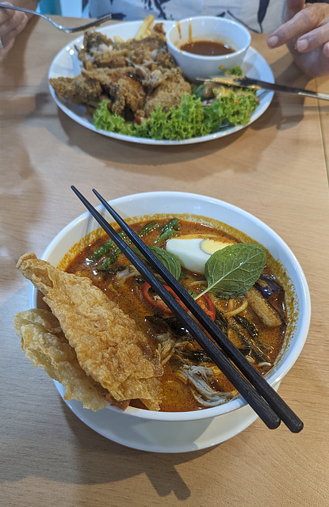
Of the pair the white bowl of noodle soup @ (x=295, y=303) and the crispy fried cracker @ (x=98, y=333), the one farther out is the white bowl of noodle soup.
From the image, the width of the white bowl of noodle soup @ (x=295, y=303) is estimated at 197 millimeters.
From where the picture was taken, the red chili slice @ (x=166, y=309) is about 363 millimeters away.
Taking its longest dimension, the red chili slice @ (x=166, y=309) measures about 54 millimeters.
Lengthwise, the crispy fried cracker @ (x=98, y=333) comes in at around 124 millimeters.
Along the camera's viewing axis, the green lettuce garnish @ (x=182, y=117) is 503 millimeters out.
